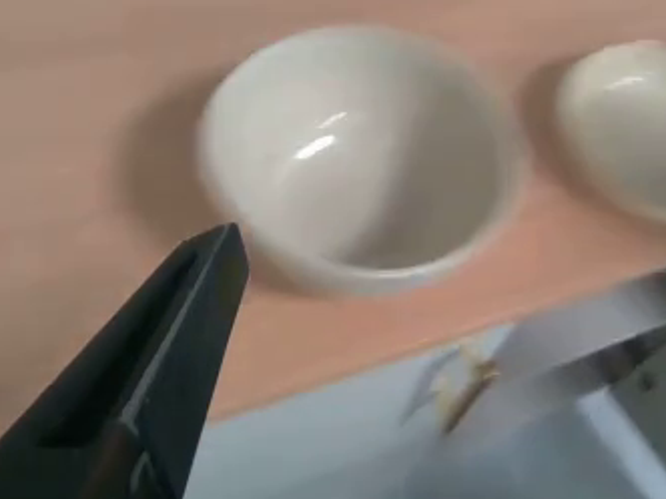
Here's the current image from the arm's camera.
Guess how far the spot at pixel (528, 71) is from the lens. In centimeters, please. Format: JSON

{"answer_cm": 36.7}

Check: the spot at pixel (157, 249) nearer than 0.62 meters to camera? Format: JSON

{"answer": true}

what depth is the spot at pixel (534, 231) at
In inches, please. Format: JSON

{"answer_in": 11.9}

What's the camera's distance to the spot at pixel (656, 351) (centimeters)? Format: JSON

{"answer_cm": 77.3}

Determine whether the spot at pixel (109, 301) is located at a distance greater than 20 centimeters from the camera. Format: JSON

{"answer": true}

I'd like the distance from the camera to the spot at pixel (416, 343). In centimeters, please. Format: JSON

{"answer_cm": 27.0}

